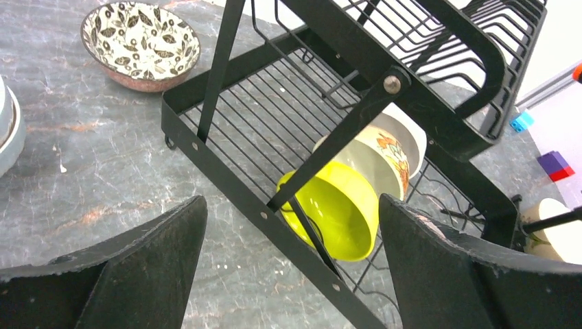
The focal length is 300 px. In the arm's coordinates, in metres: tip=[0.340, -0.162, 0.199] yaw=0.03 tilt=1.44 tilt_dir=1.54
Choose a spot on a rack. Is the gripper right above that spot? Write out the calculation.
Rack: pixel (249, 113)
Going straight down, the gripper lands at: (220, 273)
Error right in the picture: about 0.012 m
Error up in the picture: about 0.207 m
Picture right, in the arm's axes = (cos(yaw), sin(yaw)) = (cos(0.03), sin(0.03)) = (1.000, 0.030)
Picture up, in the arm's axes = (-sin(yaw), cos(yaw)) = (-0.030, 1.000)
Move = error right * picture right + error up * picture up = 0.012 * (1.000, 0.030) + 0.207 * (-0.030, 1.000) = (0.006, 0.207) m
New position = tip + move = (0.340, -0.162) + (0.006, 0.207) = (0.346, 0.045) m
Length of the move = sqrt(0.006^2 + 0.207^2) = 0.207 m
Lined up (within 0.02 m)? 0.207 >= 0.02, so no
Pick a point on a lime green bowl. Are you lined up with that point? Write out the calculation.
Lime green bowl: pixel (344, 212)
Going straight down, the gripper lands at: (220, 273)
Error right in the picture: about 0.114 m
Error up in the picture: about 0.061 m
Picture right, in the arm's axes = (cos(yaw), sin(yaw)) = (cos(0.03), sin(0.03)) = (1.000, 0.030)
Picture up, in the arm's axes = (-sin(yaw), cos(yaw)) = (-0.030, 1.000)
Move = error right * picture right + error up * picture up = 0.114 * (1.000, 0.030) + 0.061 * (-0.030, 1.000) = (0.112, 0.064) m
New position = tip + move = (0.340, -0.162) + (0.112, 0.064) = (0.452, -0.098) m
Length of the move = sqrt(0.112^2 + 0.064^2) = 0.129 m
Lined up (within 0.02 m)? 0.129 >= 0.02, so no
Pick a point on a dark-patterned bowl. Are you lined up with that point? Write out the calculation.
Dark-patterned bowl: pixel (138, 38)
Going straight down, the gripper lands at: (220, 273)
Error right in the picture: about -0.138 m
Error up in the picture: about 0.262 m
Picture right, in the arm's axes = (cos(yaw), sin(yaw)) = (cos(0.03), sin(0.03)) = (1.000, 0.030)
Picture up, in the arm's axes = (-sin(yaw), cos(yaw)) = (-0.030, 1.000)
Move = error right * picture right + error up * picture up = -0.138 * (1.000, 0.030) + 0.262 * (-0.030, 1.000) = (-0.146, 0.258) m
New position = tip + move = (0.340, -0.162) + (-0.146, 0.258) = (0.194, 0.096) m
Length of the move = sqrt((-0.146)^2 + 0.258^2) = 0.296 m
Lined up (within 0.02 m)? 0.296 >= 0.02, so no
